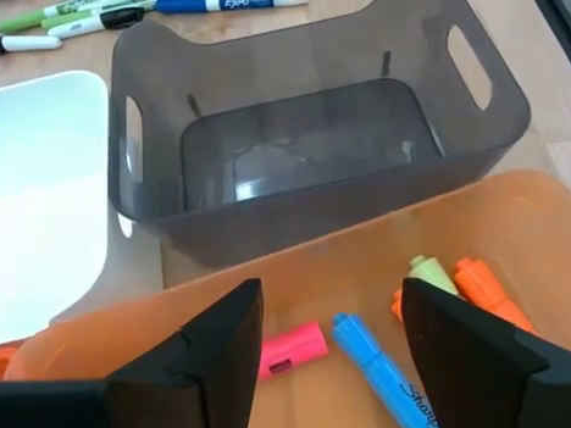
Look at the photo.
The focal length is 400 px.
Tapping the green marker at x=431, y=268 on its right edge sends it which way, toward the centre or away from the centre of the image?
toward the centre
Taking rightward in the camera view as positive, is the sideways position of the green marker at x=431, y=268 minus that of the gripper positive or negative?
positive
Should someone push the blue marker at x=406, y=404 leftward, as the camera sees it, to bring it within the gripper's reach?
yes
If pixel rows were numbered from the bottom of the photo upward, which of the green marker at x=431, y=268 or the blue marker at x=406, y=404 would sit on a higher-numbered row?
the green marker
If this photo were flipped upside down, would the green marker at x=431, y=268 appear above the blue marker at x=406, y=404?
no
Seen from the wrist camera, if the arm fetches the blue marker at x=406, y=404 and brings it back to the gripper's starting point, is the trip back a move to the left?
yes
